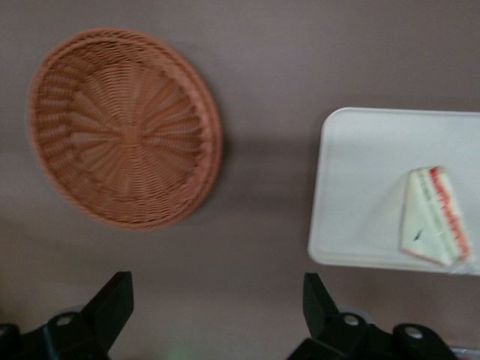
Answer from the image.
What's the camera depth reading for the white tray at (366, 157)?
approximately 44.8 cm
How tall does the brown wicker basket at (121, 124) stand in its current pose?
approximately 5.5 cm
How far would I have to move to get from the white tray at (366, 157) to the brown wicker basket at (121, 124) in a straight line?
approximately 38.6 cm
